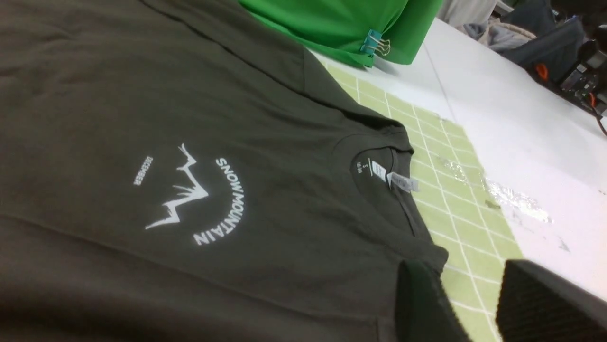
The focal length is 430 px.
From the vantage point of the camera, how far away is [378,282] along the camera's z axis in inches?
12.99

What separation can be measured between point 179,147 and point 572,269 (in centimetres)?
45.5

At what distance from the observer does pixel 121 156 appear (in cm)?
29.8

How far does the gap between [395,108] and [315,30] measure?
0.543 ft

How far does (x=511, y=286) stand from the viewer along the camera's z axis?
103mm

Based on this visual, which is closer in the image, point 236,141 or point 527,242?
point 236,141

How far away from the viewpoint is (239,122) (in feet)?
1.30

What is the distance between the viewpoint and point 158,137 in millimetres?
330

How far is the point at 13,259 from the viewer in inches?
8.34

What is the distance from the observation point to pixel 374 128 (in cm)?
52.5

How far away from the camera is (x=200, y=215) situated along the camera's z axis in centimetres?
29.5

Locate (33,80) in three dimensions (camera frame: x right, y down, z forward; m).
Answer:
(-0.199, -0.071, 0.310)

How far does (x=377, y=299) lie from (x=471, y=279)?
12.3 cm

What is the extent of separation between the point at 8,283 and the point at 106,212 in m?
0.07

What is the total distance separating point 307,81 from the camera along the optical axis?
1.694ft

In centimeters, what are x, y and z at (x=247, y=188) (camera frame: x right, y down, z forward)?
(-5.1, 0.8, 33.8)

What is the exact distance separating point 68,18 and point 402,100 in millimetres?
441

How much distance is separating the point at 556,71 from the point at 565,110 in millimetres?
313

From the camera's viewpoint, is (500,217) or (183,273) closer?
(183,273)

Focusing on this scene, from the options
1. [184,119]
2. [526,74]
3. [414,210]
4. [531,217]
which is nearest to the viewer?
[184,119]

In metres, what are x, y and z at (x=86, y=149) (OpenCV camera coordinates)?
(-0.149, -0.019, 0.286)

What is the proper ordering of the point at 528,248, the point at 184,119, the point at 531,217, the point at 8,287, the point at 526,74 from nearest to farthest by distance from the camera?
the point at 8,287, the point at 184,119, the point at 528,248, the point at 531,217, the point at 526,74

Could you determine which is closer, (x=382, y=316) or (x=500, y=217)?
(x=382, y=316)
